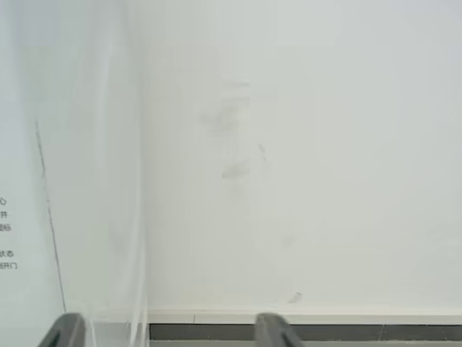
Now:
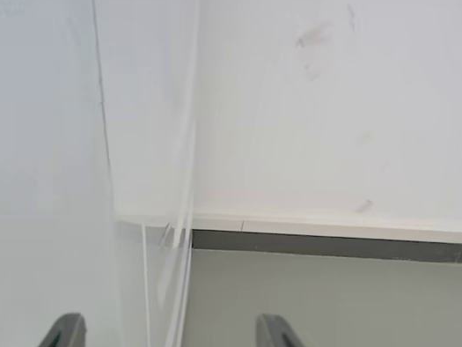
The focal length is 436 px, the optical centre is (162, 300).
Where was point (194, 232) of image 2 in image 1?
[150, 326]
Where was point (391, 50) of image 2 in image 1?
[298, 179]
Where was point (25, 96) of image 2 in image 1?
[20, 312]
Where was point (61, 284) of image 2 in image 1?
out of view
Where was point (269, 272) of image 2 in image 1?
out of view
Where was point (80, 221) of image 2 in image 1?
out of view
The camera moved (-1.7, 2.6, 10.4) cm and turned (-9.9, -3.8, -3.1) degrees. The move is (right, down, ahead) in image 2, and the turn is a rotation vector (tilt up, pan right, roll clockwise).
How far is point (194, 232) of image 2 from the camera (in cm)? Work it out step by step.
In image 1: (150, 326)
Lens distortion: small
With the camera's turn undone = (150, 326) rotated by (9.9, 3.8, 3.1) degrees = (180, 251)
Disparity in y = 251 - 232 = 19 px
Pixels from centre = 251 - 300 = -49 px
Depth = (focal length * move down - pixels from centre * move ahead) / disparity = (436 * 2.6 - (-49) * 10.4) / 19 = (1133.6 - (-509.6)) / 19 = 1643.2 / 19 = 86.5 cm
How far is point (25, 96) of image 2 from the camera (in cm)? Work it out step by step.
In image 1: (20, 312)
Lens distortion: small
With the camera's turn undone = (20, 312) rotated by (9.9, 3.8, 3.1) degrees = (52, 230)
Disparity in y = 230 - 96 = 134 px
Pixels from centre = 230 - 300 = -70 px
Depth = (focal length * move down - pixels from centre * move ahead) / disparity = (436 * 2.6 - (-70) * 10.4) / 134 = (1133.6 - (-728)) / 134 = 1861.6 / 134 = 13.9 cm
